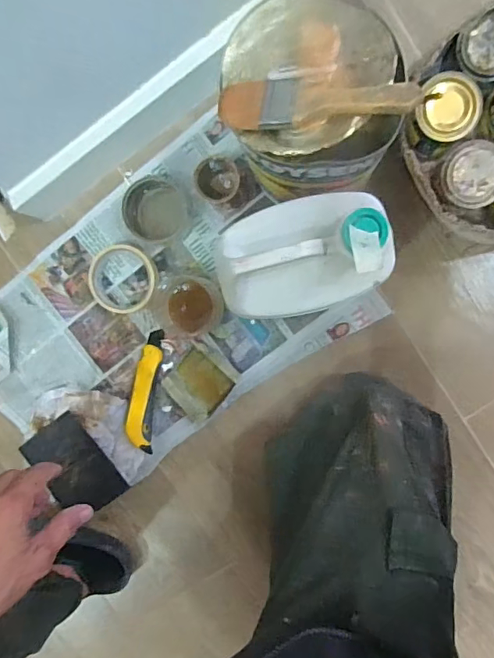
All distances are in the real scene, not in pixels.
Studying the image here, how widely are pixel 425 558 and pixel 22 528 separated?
1.138 feet

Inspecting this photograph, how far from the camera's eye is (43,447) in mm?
689

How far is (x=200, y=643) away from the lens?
0.69 m

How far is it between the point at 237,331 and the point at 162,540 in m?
0.33

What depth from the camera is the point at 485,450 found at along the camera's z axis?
0.65 metres

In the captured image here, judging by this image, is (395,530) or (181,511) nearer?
(395,530)

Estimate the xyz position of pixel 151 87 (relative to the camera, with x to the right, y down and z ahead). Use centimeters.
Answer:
(-10.6, -27.1, 59.1)

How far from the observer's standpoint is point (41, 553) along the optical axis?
352 millimetres

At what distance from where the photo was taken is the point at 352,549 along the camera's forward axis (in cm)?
44.5

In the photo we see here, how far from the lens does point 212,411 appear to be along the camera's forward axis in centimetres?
67.7

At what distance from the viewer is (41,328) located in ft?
2.32

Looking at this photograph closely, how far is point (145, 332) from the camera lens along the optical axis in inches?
26.98

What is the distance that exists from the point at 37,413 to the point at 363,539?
1.594 feet

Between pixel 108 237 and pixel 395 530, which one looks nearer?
pixel 395 530

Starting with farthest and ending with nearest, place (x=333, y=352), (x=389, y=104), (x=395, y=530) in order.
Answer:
(x=333, y=352), (x=395, y=530), (x=389, y=104)

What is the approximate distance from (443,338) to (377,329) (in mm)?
101

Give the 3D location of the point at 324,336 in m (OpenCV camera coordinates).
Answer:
(0.107, 0.013, 0.652)

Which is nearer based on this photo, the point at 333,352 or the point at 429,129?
the point at 429,129

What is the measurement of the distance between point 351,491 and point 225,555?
0.31 m

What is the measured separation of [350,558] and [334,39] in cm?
46.0

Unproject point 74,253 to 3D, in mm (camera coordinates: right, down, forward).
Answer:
(-231, -98, 689)

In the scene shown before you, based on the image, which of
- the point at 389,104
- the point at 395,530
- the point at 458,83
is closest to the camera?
the point at 389,104

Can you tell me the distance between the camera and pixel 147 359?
2.196 ft
